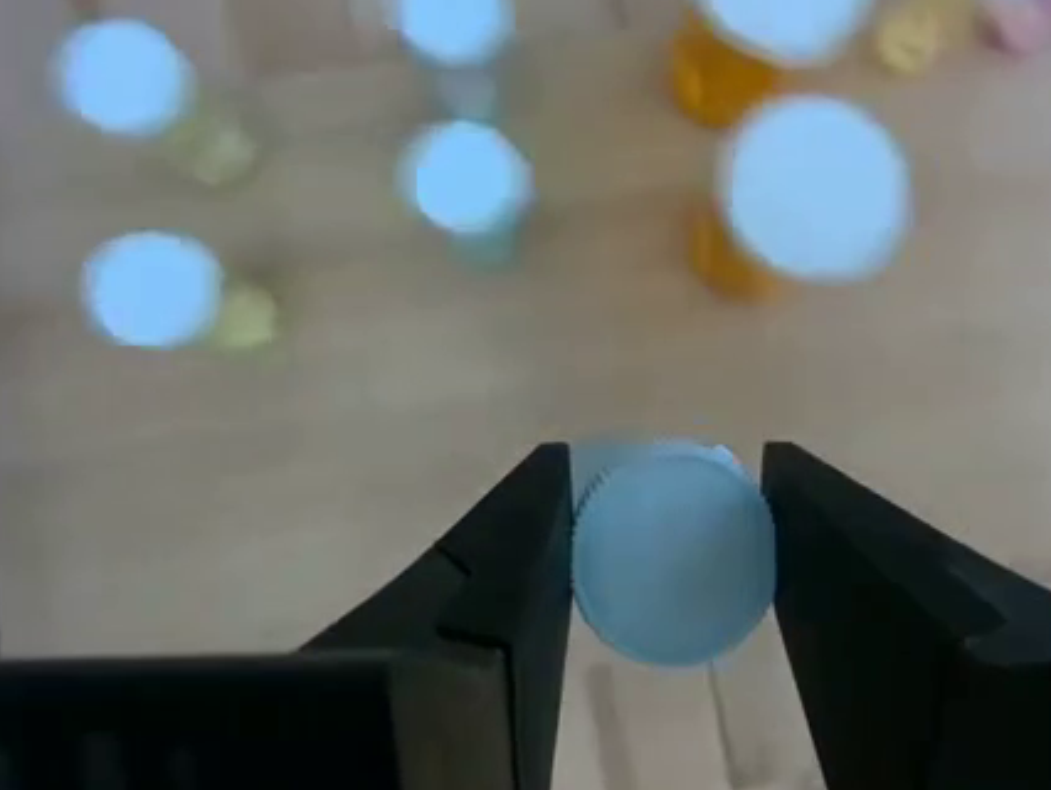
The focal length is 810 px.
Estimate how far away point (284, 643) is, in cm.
23.4
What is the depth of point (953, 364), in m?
0.260
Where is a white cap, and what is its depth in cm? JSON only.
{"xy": [815, 178], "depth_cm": 19.1}
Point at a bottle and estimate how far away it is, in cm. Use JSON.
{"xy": [129, 87], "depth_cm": 18.3}
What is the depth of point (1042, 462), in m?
0.260
